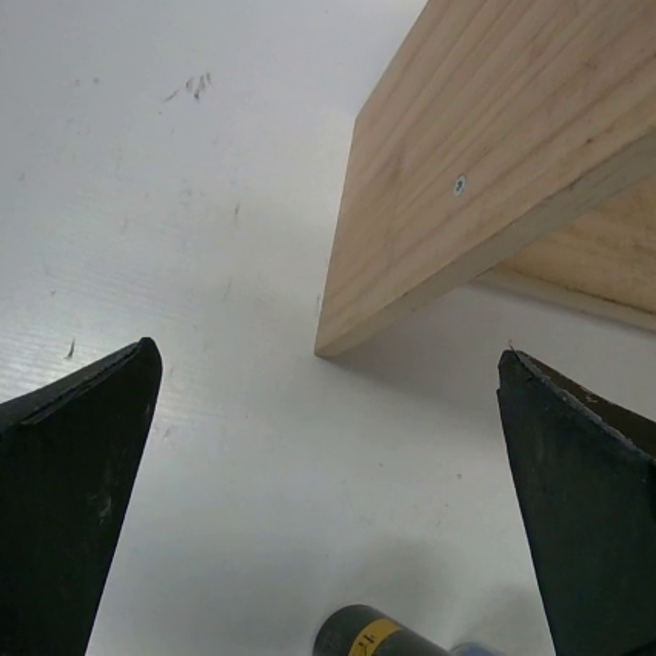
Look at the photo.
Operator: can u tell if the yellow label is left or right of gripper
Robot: Right.
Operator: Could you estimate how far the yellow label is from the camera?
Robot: ~12.9 in.
